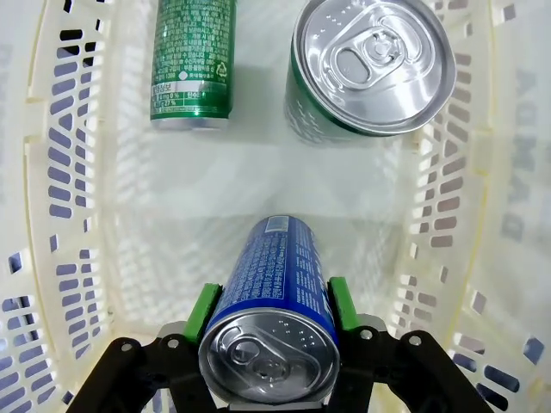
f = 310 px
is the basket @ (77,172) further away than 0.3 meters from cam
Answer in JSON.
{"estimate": false}
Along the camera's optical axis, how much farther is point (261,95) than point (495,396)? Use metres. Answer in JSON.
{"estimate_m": 0.110}
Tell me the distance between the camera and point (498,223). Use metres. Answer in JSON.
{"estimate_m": 0.120}
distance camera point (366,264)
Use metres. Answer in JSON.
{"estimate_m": 0.236}
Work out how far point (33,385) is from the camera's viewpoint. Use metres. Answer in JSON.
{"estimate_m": 0.119}
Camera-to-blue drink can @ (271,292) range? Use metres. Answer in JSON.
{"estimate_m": 0.107}
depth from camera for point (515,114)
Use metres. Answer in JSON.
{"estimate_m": 0.105}
